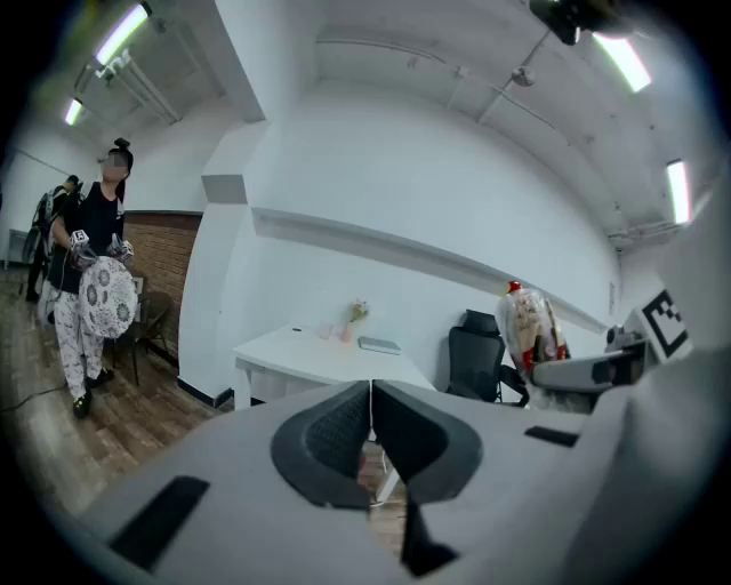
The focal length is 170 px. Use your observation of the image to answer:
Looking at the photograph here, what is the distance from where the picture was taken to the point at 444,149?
3.568ft

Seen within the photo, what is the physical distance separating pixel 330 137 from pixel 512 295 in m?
1.53

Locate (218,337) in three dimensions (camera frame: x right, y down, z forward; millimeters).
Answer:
(-995, 307, 938)

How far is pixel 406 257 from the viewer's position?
1.20m

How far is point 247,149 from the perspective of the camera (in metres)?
0.82

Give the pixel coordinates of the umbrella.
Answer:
(527, 325)

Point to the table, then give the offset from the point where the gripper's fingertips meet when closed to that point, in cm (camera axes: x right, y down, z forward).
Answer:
(332, 359), offset (-15.5, 24.8, 62.6)

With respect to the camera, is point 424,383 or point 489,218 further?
point 489,218

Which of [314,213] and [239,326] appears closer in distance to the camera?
[314,213]

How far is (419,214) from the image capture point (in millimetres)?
1055

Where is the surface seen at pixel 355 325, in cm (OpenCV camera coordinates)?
(-6.9, 22.6, 116.9)

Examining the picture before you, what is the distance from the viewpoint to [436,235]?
1057 millimetres

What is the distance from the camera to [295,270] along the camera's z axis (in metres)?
1.16

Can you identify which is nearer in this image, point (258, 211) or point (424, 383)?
point (424, 383)

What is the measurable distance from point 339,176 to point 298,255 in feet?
2.03

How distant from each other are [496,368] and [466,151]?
179.2 centimetres

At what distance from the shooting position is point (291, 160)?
1.02m

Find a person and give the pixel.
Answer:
(101, 215)

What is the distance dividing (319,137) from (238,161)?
624 millimetres

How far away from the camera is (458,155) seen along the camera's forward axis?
1.09 metres
